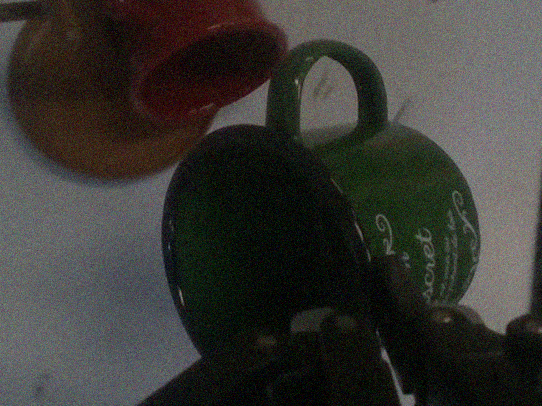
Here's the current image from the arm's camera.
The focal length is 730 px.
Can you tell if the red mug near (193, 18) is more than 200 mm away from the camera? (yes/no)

yes

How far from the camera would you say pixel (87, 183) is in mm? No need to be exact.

485 mm

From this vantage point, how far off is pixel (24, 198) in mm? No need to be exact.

482 mm

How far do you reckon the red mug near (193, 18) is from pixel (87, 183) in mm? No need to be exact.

162 mm

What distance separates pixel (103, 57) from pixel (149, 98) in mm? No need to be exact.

35 mm

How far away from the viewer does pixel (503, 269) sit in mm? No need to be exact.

480 mm

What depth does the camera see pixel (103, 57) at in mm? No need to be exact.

416 mm

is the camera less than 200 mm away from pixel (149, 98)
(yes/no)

no

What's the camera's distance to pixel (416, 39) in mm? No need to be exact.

507 mm

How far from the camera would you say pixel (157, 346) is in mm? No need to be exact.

468 mm

